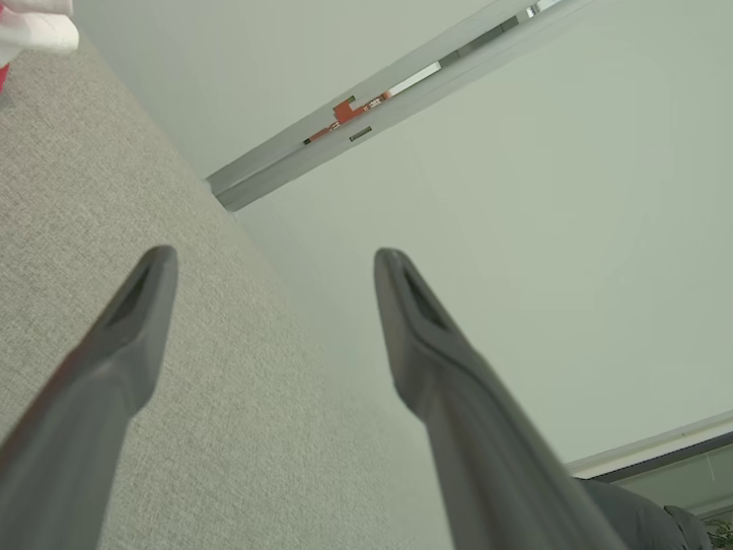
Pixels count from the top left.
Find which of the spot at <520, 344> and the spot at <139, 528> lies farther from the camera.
spot at <520, 344>
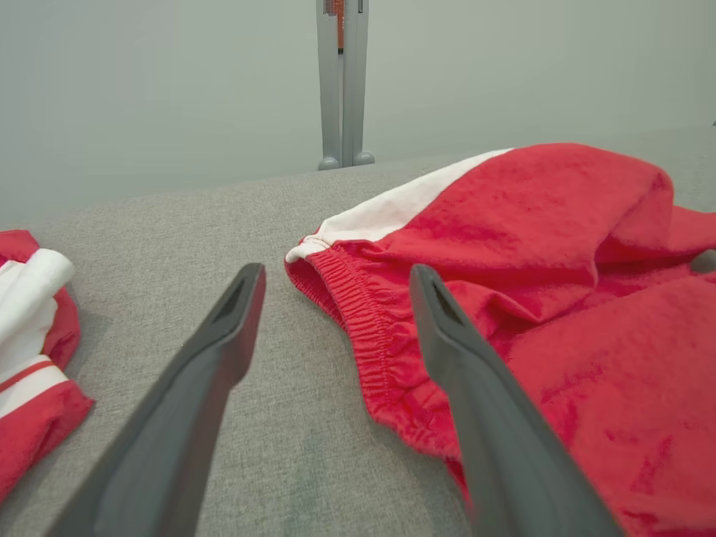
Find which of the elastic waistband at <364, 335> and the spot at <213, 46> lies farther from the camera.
spot at <213, 46>
